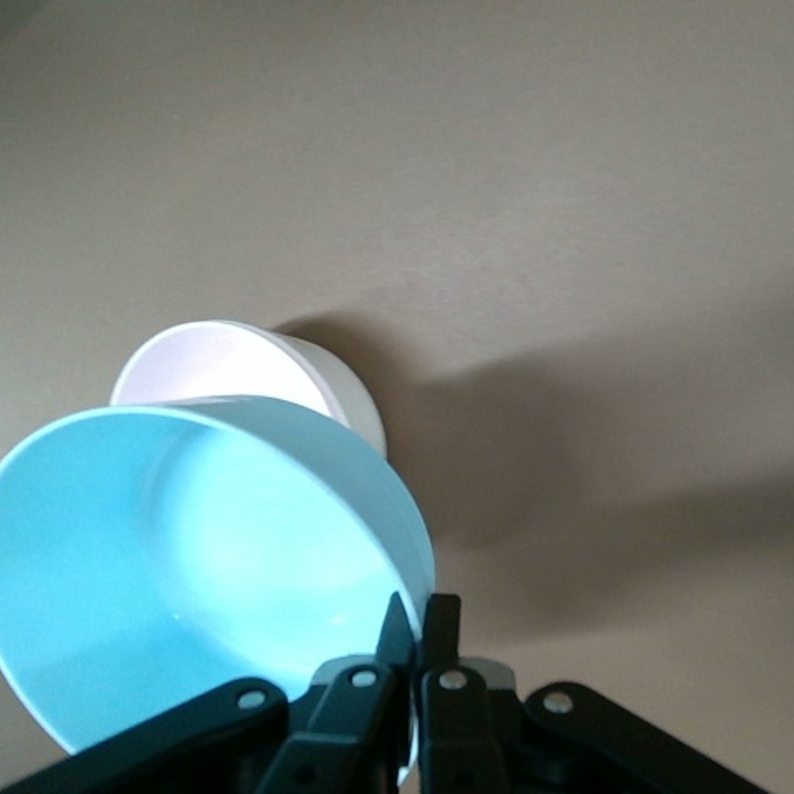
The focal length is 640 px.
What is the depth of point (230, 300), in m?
0.303
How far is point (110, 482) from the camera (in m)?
0.171
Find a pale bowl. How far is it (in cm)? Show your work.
Location: (242, 368)
Opposite edges: (133, 355), (373, 401)
Apparent size = √((373 - 133)² + (401 - 355)²) = 244 px
True size ≈ 9.9 cm
Distance from the camera = focal length × true size / apparent size = 640 × 9.9 / 244 = 26.0 cm
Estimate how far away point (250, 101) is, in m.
0.282
